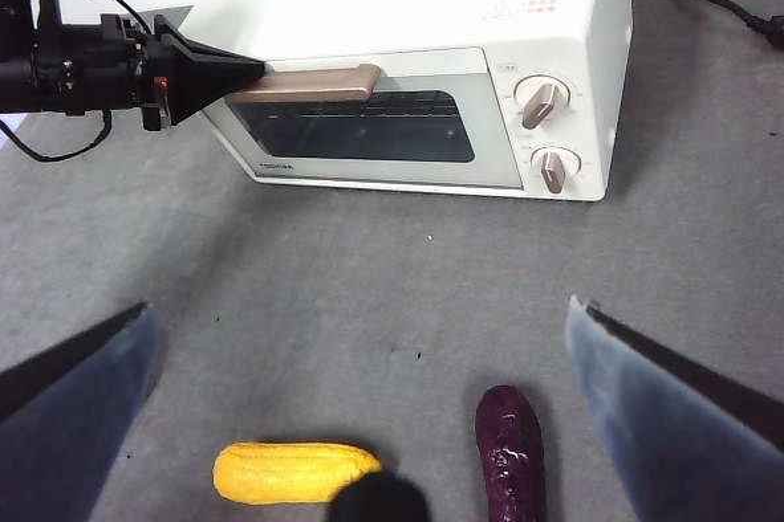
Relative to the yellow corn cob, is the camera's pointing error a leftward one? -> no
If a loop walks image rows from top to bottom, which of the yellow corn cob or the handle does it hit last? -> the yellow corn cob
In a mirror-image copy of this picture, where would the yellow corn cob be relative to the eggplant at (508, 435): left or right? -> right
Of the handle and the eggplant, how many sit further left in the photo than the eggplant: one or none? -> one
